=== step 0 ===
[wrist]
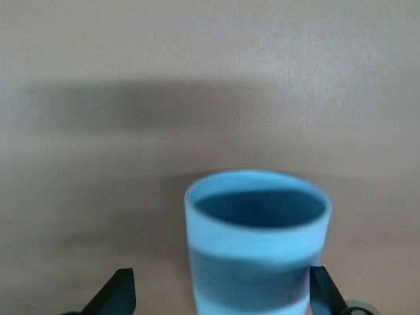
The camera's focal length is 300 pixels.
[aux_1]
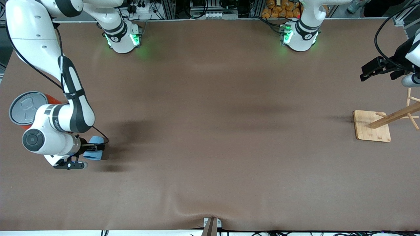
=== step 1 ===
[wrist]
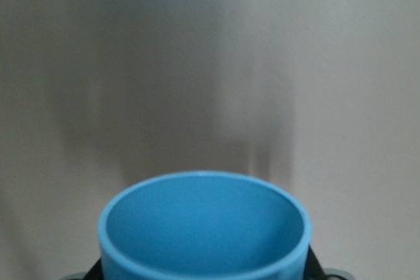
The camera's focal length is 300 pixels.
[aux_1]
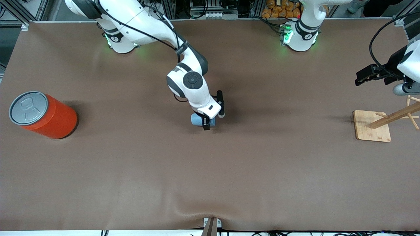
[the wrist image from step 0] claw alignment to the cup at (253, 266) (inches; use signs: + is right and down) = (0.6, -0.5)
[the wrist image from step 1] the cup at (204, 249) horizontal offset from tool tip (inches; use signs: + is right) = -0.1
